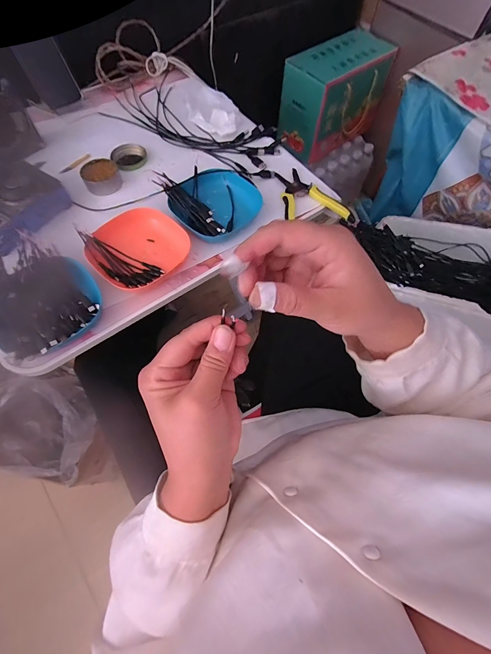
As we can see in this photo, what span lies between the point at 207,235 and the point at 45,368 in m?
0.299

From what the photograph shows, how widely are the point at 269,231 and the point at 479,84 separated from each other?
87.6 centimetres

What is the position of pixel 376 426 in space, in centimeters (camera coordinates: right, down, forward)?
(12.6, 9.6, 28.9)

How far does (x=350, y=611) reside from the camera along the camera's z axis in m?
0.173

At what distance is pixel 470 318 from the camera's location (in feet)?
1.852

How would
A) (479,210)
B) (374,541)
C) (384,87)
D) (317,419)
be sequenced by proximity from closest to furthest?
(374,541)
(317,419)
(479,210)
(384,87)

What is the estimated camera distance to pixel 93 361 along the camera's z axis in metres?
0.582

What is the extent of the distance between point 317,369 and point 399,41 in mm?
972

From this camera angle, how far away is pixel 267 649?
0.172 m

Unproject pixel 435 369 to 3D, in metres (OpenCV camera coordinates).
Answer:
(0.173, 0.039, 0.274)

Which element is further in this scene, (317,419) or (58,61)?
(58,61)

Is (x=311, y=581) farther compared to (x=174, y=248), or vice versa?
(x=174, y=248)

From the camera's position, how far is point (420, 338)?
0.252 meters

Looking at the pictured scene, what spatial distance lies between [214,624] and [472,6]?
128.2cm

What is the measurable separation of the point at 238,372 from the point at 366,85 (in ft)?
3.563

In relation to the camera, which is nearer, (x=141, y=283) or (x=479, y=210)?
(x=141, y=283)

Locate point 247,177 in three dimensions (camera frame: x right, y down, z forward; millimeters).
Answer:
(4, -276, 557)

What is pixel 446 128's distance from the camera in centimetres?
68.0

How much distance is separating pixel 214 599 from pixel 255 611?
2.8cm

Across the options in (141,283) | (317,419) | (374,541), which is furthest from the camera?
(141,283)

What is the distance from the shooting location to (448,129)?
0.677 metres

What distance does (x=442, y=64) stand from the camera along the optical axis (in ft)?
2.369

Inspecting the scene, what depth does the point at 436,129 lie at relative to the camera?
0.693 meters
